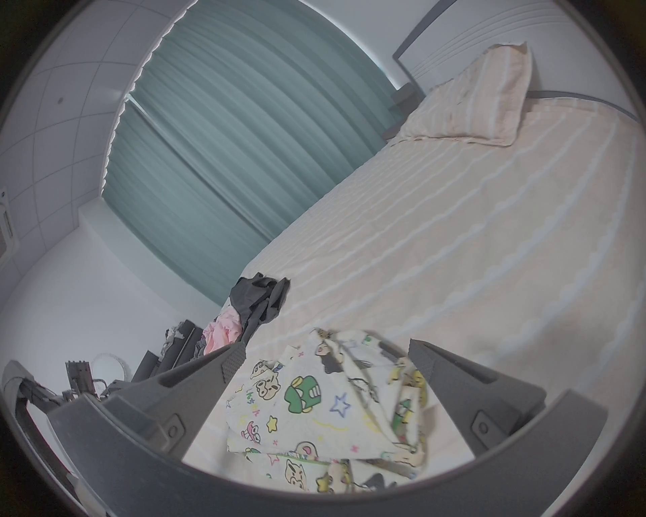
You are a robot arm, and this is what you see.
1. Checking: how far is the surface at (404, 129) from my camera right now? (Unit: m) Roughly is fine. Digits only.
0.69
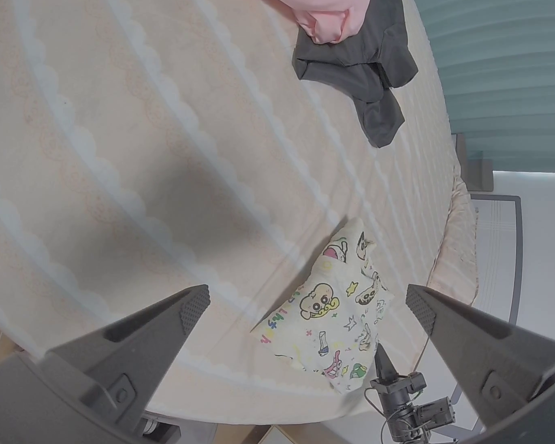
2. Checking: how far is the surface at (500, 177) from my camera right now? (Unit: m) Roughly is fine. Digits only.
1.03
